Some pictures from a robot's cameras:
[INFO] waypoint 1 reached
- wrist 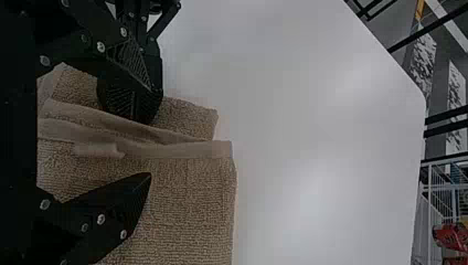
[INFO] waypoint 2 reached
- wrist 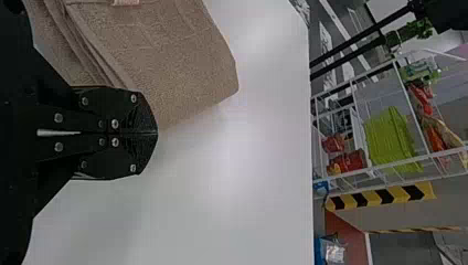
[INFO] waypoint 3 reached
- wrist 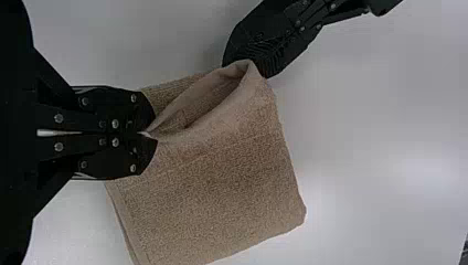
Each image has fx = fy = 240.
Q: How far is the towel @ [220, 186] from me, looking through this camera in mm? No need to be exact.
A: About 246 mm from the camera.
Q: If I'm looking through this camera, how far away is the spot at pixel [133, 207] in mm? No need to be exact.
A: 229 mm.
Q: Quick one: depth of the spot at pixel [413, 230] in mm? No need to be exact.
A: It's 442 mm away.
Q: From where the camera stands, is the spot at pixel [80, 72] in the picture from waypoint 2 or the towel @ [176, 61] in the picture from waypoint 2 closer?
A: The spot at pixel [80, 72] in the picture from waypoint 2 sits closer.
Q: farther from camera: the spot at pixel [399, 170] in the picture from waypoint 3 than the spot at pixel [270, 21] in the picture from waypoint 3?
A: Yes
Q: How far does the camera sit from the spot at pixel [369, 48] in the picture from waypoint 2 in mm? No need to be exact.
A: Roughly 2064 mm.
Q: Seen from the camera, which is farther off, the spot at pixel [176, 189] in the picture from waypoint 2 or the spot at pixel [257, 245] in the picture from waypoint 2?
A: I think the spot at pixel [257, 245] in the picture from waypoint 2.
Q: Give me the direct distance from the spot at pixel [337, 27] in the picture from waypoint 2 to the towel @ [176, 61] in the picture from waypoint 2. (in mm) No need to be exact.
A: Around 5766 mm, point to point.
